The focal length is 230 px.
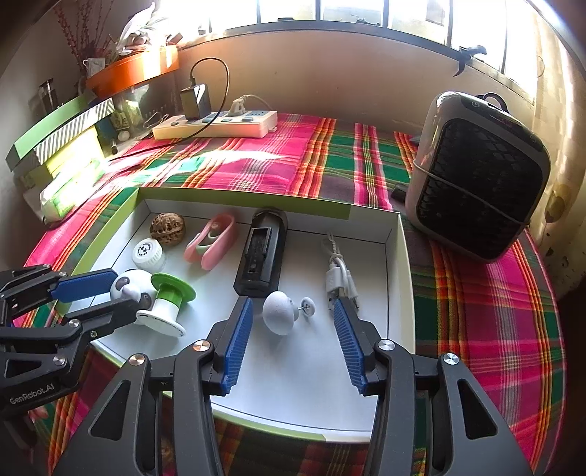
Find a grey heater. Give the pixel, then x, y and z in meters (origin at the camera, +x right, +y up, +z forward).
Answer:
[479, 183], at (0.139, 0.046, 0.118)

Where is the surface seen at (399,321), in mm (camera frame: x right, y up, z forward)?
(64, -45, 117)

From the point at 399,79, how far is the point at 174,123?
0.457 meters

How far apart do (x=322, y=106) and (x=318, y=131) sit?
5.88 inches

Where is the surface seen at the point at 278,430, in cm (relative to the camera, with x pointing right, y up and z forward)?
(-0.5, -7.8, 7.1)

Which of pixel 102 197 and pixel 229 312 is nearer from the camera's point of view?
pixel 229 312

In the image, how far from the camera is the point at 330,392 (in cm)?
10.9

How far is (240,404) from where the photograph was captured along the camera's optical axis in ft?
0.340

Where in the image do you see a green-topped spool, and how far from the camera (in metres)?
(167, 296), 0.123 metres

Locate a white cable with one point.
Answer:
[339,278]

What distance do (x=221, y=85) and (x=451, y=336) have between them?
2.079 ft

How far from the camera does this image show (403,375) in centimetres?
6.1

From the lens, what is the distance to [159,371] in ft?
0.202

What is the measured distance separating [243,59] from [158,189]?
438 mm

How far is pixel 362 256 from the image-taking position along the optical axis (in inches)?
6.66

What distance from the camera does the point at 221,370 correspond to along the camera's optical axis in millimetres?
67

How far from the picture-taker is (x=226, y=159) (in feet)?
0.897

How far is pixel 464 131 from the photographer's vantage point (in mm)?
106

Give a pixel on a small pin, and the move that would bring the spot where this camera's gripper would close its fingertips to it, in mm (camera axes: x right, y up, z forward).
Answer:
[280,311], offset (-7, 1, -9)

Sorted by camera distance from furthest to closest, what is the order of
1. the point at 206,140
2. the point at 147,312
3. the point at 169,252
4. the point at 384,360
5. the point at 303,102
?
the point at 303,102 > the point at 206,140 > the point at 169,252 > the point at 147,312 > the point at 384,360

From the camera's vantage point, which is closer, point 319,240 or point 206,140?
point 319,240
